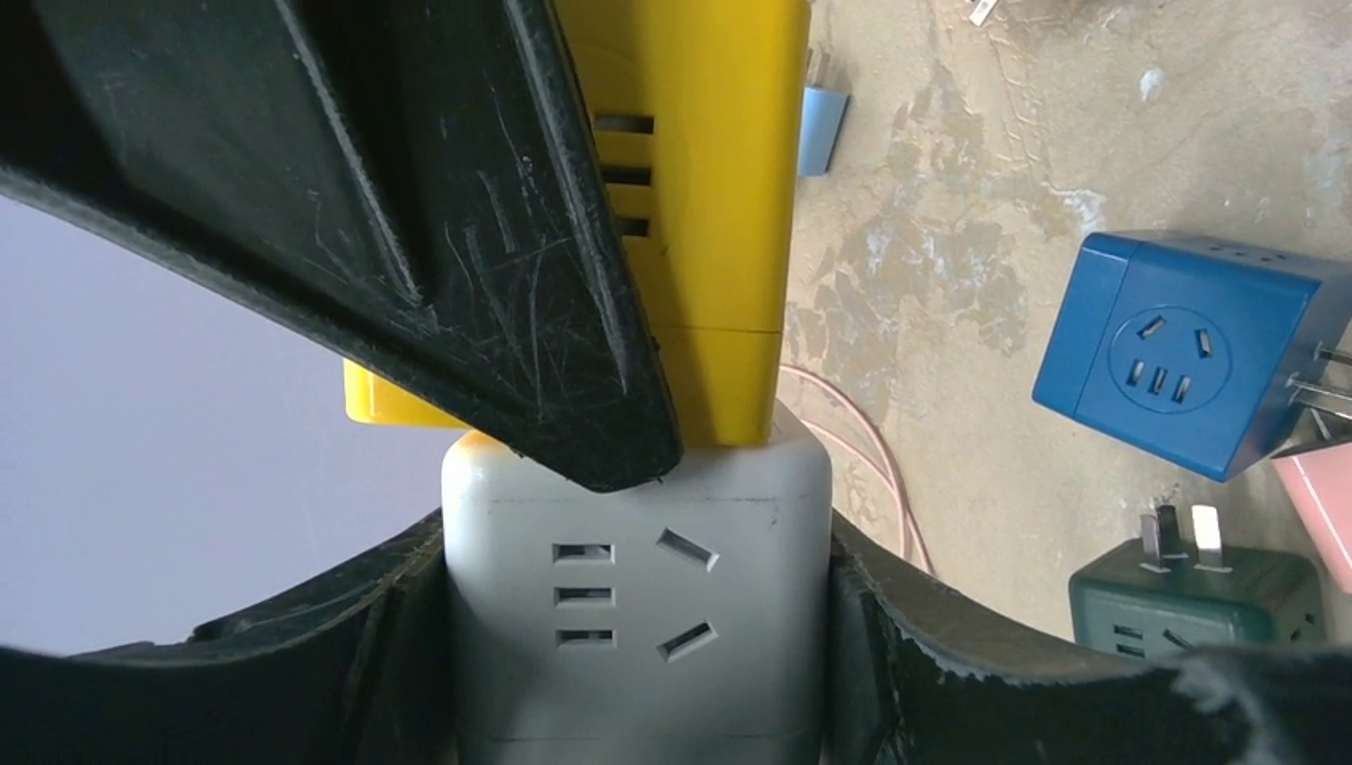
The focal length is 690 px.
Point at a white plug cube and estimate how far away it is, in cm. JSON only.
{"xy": [640, 593], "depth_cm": 9.2}
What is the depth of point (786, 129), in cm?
8.5
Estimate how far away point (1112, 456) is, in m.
0.268
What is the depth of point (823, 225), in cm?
37.3
